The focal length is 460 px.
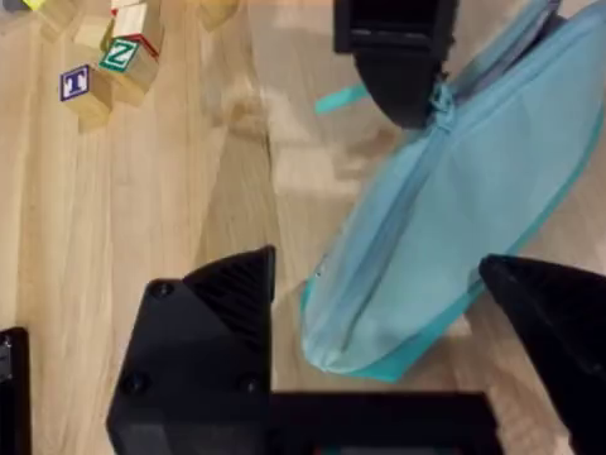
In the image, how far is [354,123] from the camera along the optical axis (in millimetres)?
335

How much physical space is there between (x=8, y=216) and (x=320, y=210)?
11.06 inches

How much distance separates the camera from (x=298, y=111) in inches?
13.76

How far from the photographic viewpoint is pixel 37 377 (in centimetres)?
33.7

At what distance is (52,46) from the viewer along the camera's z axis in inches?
17.43

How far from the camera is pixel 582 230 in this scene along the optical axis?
0.912 ft

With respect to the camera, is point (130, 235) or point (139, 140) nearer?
point (130, 235)

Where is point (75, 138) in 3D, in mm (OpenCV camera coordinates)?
(-203, -79, 399)

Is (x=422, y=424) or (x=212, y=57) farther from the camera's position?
(x=212, y=57)

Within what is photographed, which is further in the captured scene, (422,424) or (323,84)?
(323,84)

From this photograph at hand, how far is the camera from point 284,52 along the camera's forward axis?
369 millimetres

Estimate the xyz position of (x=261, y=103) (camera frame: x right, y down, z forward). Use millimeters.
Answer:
(-32, -97, 360)

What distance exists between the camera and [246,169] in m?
0.345

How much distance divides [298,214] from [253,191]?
4.1 centimetres

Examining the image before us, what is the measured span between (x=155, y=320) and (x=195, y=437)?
5.4 cm

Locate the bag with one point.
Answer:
[446,216]

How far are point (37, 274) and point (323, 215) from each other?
24.1 centimetres

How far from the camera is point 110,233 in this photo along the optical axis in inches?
14.16
